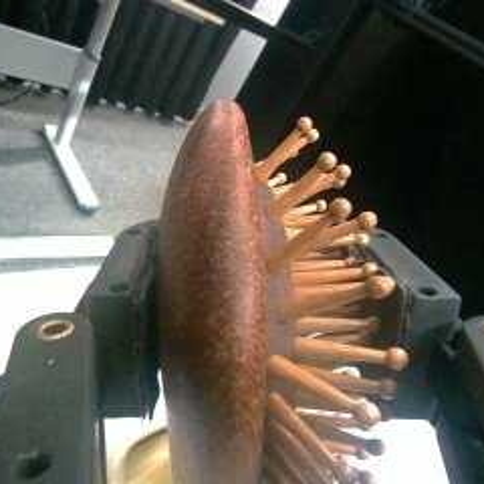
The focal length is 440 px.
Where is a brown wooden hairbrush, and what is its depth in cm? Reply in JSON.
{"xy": [249, 364], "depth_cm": 7.1}
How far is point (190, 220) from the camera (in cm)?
8.1
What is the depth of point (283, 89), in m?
1.298
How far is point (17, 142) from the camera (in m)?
1.606
